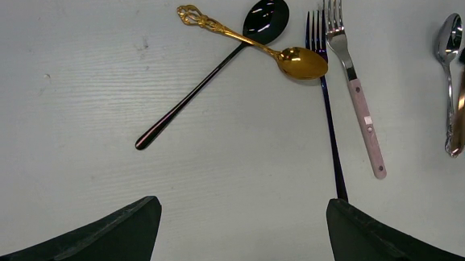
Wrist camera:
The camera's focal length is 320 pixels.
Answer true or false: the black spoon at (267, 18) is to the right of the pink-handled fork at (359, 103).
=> false
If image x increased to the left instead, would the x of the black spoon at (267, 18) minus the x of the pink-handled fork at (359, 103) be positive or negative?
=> positive
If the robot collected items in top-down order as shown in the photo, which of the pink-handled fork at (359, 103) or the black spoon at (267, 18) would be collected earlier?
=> the black spoon
